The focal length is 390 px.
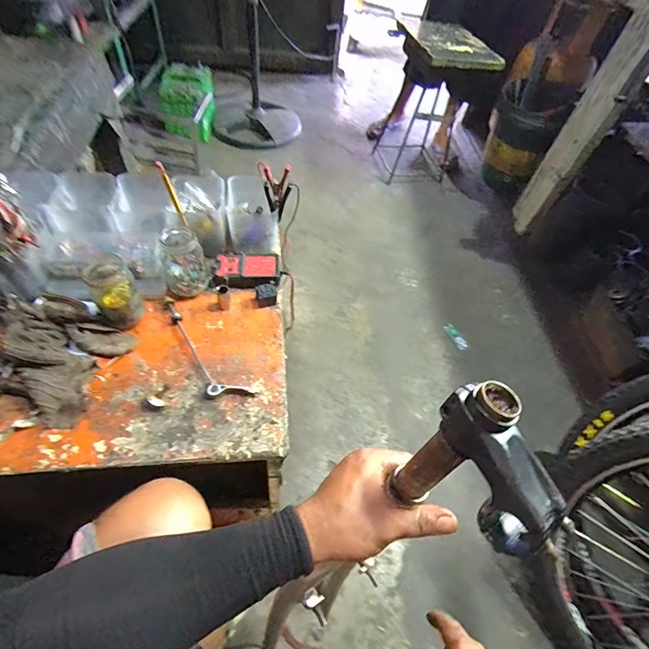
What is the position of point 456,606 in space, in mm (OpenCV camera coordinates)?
(283, 606, 835)

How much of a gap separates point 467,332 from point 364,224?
0.62 meters

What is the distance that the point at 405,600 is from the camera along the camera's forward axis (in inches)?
31.76

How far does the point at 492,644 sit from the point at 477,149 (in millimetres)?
1911

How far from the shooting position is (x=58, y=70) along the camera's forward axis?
0.84m

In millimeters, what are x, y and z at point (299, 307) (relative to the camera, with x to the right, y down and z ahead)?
(-78, -52, 1245)

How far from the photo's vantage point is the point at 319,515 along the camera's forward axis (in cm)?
34.5

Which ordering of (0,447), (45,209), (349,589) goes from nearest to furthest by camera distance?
1. (0,447)
2. (45,209)
3. (349,589)

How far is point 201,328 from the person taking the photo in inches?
23.71

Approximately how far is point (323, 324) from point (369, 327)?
14.4 cm

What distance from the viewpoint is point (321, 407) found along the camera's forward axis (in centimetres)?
107.0

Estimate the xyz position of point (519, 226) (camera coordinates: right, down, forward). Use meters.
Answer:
(0.722, -0.364, 1.459)

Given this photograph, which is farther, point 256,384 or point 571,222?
point 571,222

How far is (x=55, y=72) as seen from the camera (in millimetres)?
839

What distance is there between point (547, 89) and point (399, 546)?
164.5 centimetres

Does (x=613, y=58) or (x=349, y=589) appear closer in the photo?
(x=349, y=589)

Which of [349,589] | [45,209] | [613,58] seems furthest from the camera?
[613,58]

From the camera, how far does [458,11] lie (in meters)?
1.54

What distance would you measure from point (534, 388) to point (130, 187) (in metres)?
1.15

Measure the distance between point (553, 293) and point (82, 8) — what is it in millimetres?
1784

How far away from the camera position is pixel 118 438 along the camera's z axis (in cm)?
49.3

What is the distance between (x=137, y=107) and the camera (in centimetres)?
163.2

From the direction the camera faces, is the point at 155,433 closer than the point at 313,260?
Yes
